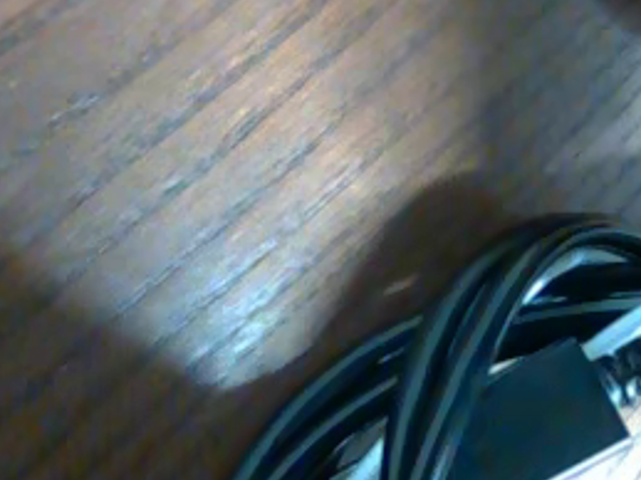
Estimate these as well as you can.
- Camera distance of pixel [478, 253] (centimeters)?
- Looks like 9.8 centimeters.
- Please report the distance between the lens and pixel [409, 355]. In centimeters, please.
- Looks like 8.8 centimeters.
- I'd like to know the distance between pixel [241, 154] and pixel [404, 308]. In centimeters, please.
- Straight line: 2.7 centimeters.
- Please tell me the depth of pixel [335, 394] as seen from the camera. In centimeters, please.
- Pixel [335, 394] sits about 9.0 centimeters away.
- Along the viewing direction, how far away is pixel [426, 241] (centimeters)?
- The camera is 9.8 centimeters from pixel [426, 241].
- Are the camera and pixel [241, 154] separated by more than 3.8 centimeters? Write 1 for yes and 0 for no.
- 1
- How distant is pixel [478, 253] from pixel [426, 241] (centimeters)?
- Approximately 0.7 centimeters.
